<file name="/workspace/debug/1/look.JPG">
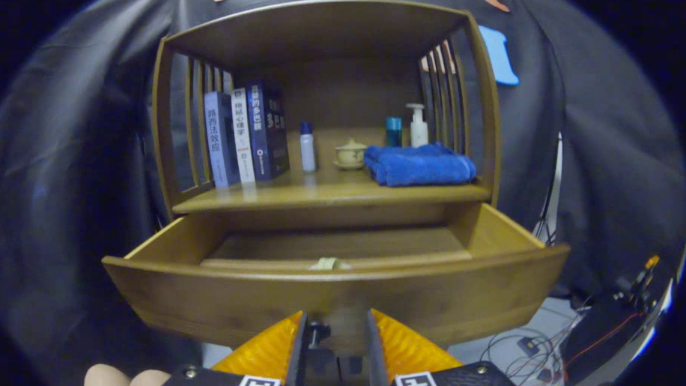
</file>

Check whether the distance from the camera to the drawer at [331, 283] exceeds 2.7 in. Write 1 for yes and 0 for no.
1

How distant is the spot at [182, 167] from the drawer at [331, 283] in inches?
30.1 in.

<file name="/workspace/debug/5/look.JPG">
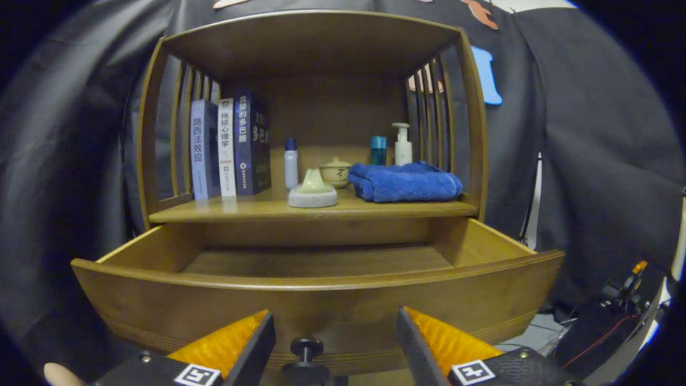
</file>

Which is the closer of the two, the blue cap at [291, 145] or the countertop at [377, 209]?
The countertop.

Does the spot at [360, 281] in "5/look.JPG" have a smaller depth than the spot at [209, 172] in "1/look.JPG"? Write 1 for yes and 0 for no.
1

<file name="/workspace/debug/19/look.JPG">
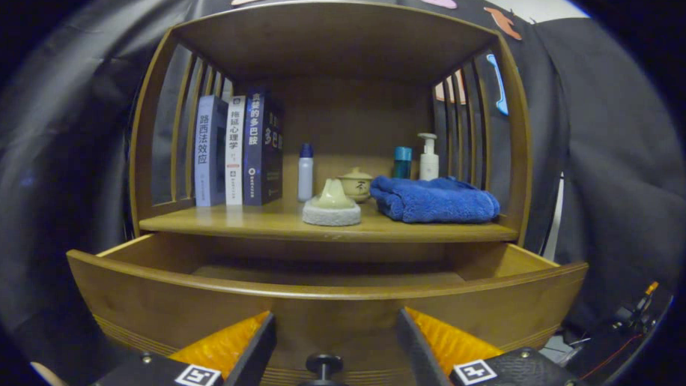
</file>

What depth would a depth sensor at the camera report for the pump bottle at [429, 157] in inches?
21.0 in.

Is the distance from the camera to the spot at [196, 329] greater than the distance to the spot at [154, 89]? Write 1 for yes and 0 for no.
0

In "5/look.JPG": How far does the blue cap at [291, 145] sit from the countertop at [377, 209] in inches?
12.9 in.

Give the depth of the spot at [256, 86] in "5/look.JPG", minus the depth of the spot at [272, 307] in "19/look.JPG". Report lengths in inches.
19.2 in.

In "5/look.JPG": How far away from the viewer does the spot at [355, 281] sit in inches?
5.8 in.

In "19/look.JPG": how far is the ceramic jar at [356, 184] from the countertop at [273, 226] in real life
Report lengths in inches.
10.0 in.

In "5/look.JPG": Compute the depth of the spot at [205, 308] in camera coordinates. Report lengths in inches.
5.4 in.

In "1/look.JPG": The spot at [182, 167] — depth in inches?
26.9 in.

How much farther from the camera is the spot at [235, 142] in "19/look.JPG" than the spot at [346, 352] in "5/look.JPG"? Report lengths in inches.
11.4 in.

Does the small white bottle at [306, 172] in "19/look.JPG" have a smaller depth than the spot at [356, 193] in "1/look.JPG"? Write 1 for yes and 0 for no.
0

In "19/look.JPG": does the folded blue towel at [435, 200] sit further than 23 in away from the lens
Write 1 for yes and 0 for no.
0

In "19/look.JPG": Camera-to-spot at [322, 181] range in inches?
24.2 in.

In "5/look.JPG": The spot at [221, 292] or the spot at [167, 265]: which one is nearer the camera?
The spot at [221, 292].

